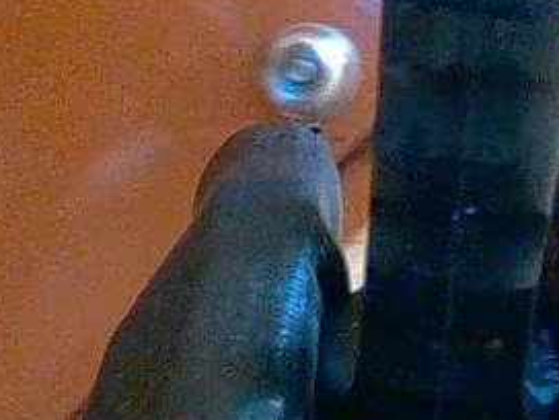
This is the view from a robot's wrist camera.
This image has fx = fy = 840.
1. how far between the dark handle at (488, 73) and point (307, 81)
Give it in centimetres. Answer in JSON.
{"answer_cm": 47.0}
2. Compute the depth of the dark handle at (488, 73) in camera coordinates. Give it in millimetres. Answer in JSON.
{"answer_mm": 57}
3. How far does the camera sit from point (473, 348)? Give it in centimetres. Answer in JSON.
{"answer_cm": 6.3}
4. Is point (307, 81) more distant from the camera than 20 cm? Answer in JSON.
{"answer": true}
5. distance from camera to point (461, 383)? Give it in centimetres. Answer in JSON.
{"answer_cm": 6.4}
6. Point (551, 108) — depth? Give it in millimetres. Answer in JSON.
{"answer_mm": 59}
